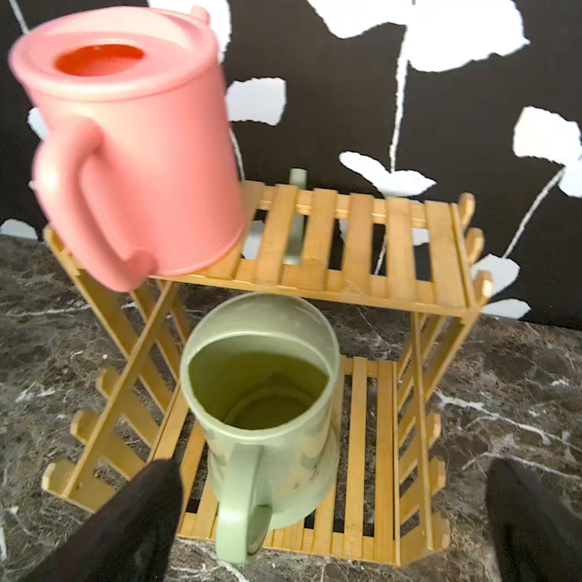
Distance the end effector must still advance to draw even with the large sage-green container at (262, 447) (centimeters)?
10.3
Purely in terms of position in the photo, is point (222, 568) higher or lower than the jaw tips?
lower
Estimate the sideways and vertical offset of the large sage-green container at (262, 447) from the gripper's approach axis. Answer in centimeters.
4.5 to the left and 12.0 down
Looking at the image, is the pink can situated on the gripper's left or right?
left
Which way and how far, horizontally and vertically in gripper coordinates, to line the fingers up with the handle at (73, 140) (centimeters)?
11.1 to the left and 6.2 up
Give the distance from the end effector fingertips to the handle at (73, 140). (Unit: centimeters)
16.1
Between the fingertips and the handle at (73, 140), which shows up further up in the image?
the handle at (73, 140)
